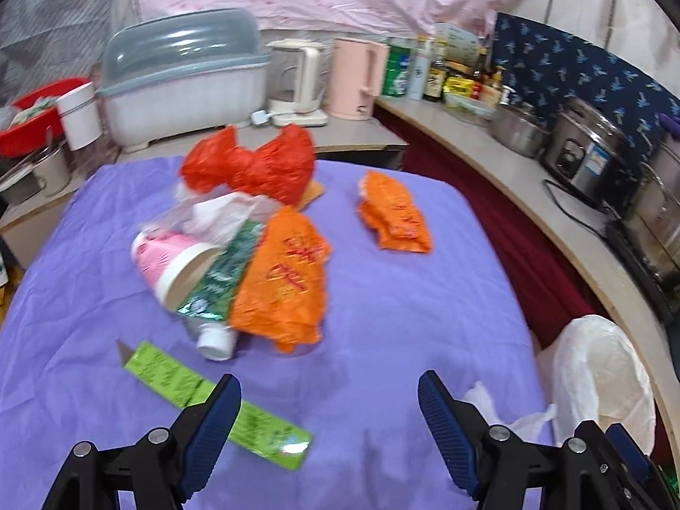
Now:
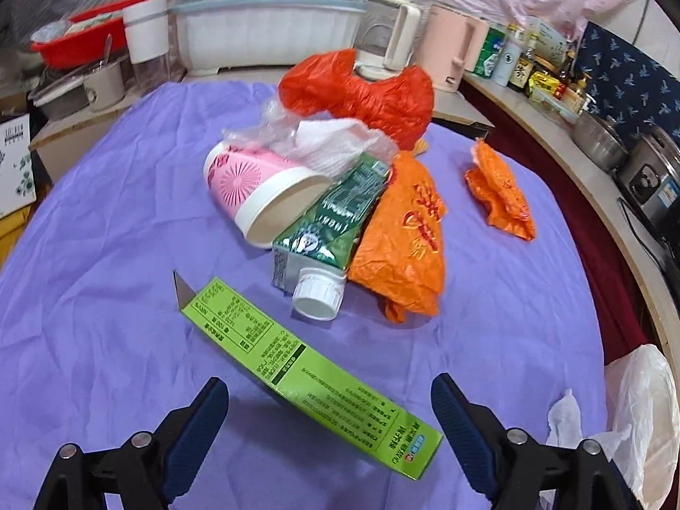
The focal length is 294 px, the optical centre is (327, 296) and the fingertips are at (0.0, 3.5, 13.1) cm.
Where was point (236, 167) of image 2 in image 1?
[151, 253]
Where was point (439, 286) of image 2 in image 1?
[312, 318]
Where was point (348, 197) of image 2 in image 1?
[228, 264]
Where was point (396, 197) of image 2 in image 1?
[263, 256]
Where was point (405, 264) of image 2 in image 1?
[272, 308]
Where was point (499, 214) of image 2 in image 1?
[387, 237]
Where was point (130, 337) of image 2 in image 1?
[97, 389]
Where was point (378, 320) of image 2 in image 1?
[273, 353]
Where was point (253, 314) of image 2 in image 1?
[169, 362]
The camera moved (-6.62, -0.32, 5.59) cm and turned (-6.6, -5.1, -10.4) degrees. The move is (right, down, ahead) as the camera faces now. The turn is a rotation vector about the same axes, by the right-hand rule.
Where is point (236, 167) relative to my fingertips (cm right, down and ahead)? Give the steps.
In image 1: (151, 253)
Lens distortion: too large to triangulate
Depth by eye ≈ 18.8 cm
Right of the camera ≈ -6.5 cm
Down from the camera ≈ -9.2 cm
Offset = (right, down, depth) − fingertips = (-6.5, -9.2, 18.8) − (0.0, 3.5, 13.1) = (-6.5, -12.7, 5.7) cm
Would closing now pinch that exact spot? no
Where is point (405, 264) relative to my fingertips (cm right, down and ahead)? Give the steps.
In image 1: (272, 308)
Lens distortion: small
With the camera's turn undone = (272, 308) rotated by (6.6, 5.1, 10.4) degrees = (300, 267)
Disparity in x = 300 − 405 = -105 px
Pixels from centre = 300 − 327 = -27 px
Depth = (focal length × move right − pixels from centre × move ahead) ÷ disparity = (294 × (-6.62) − (-27) × 5.59) ÷ (-105) = (-1946.28 − (-150.93)) ÷ (-105) = -1795.35 ÷ (-105) = 17.1 cm
Right of the camera = (x − centre x) × depth ÷ focal length = (405 − 327) × 17.1 ÷ 294 = 4.5 cm
Down from the camera = (y − centre y) × depth ÷ focal length = (264 − 296) × 17.1 ÷ 294 = -1.9 cm
Offset = (right, down, depth) − fingertips = (4.5, -1.9, 17.1) − (0.0, 3.5, 13.1) = (4.5, -5.4, 4.0) cm
Would closing now pinch that exact spot? no
